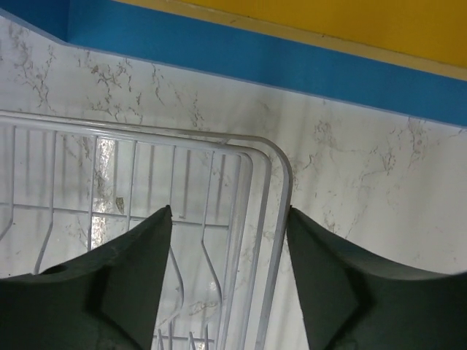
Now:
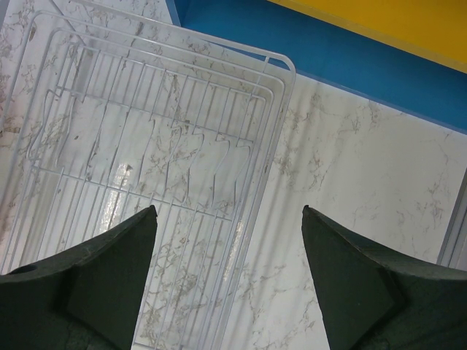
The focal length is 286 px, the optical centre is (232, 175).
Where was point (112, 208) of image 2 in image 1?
hidden
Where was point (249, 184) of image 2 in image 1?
[233, 274]
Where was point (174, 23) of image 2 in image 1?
[49, 38]
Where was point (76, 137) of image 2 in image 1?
out of view
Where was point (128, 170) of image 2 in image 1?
hidden
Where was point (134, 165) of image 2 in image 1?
hidden
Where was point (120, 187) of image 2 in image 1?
hidden
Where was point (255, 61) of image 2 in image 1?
[213, 81]
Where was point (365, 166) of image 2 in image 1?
[403, 221]
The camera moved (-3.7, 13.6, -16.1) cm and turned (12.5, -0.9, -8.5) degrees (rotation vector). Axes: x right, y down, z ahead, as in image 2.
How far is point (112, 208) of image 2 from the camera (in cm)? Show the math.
Same point in image 1: hidden, so can't triangulate
Depth by eye ≈ 39.6 cm
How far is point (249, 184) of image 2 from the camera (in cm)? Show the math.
Same point in image 1: (233, 274)
Lens distortion: small
Without the rotation = (233, 274) rotated by (-12.5, 0.9, 8.5) degrees = (217, 350)
Disparity in y = 350 - 184 = 166 px
Pixels from centre = 350 - 175 = 175 px
Depth = (focal length × move down - pixels from centre × move ahead) / disparity = (286 × 13.6 - 175 × (-16.1)) / 166 = (3889.6 - (-2817.5)) / 166 = 6707.1 / 166 = 40.4 cm
